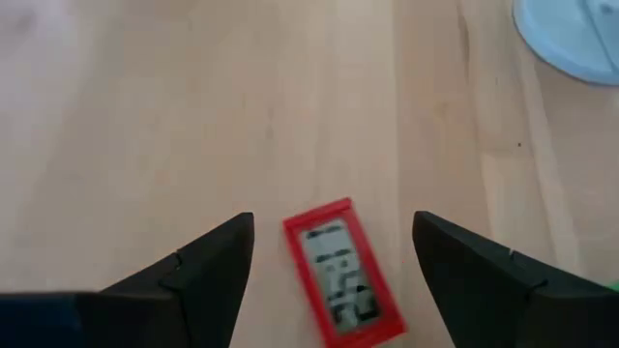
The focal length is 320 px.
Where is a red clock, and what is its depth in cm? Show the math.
Position in the image: (360, 320)
Edges: (306, 291), (377, 264)
Span in pixels = sqrt((377 - 306)^2 + (291 - 264)^2) = 76 px
Physical span ≈ 3.5 cm
Distance from the camera = focal length * physical span / span in pixels = 320 * 3.5 / 76 = 14.7 cm
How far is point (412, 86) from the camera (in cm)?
19.6
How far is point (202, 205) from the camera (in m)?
0.16
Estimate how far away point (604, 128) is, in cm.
19.1
